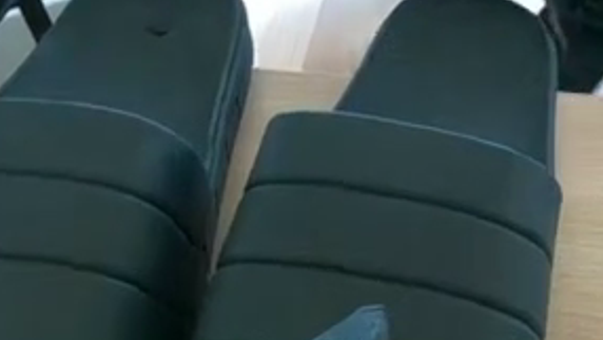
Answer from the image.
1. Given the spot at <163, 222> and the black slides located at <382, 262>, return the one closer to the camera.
The black slides located at <382, 262> is closest.
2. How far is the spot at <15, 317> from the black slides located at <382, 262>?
About 9 centimetres.
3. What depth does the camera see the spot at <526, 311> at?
17 centimetres.
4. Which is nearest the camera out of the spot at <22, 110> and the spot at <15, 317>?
Pretty sure it's the spot at <15, 317>.
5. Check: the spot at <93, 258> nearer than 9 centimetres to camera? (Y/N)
N
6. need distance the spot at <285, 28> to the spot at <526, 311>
About 44 centimetres.
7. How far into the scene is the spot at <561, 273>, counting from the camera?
About 22 centimetres.
